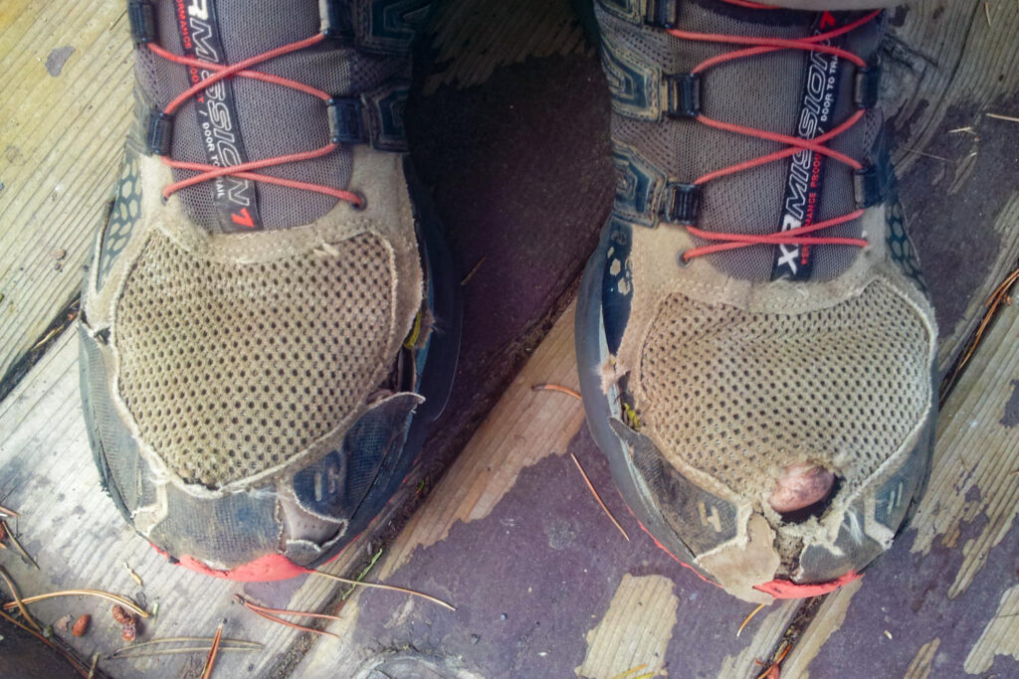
When the point at 726,156 and the pine needle @ 164,640 are compared by camera distance, the farther is the pine needle @ 164,640.
Measured from the camera, the farther of the point at 982,173 and the point at 313,191 is the point at 982,173.
In camera coordinates, the point at 145,439 has a depth of 20.5 centimetres.
The actual distance between the point at 982,173 and the pine needle @ 164,640 is close to 29.7 centimetres.
